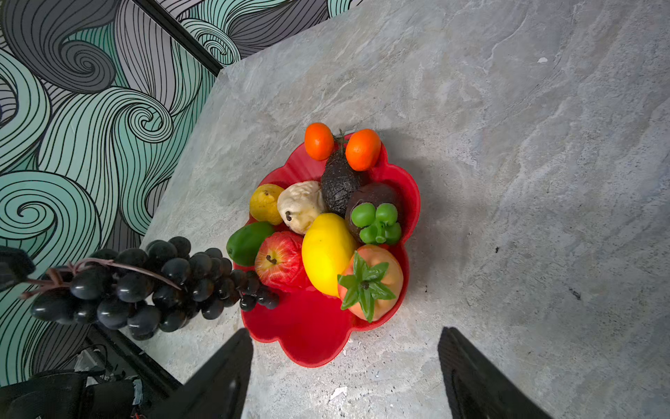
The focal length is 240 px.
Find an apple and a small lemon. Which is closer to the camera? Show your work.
Apple: at (280, 268), depth ≈ 26.5 cm
Small lemon: at (263, 211), depth ≈ 32.0 cm
Compare the depths: 26.5 < 32.0
Answer: apple
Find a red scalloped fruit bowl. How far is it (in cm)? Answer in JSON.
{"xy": [308, 323], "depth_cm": 26.7}
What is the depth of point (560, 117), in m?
0.245
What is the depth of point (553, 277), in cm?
20.1
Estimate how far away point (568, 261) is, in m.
0.200
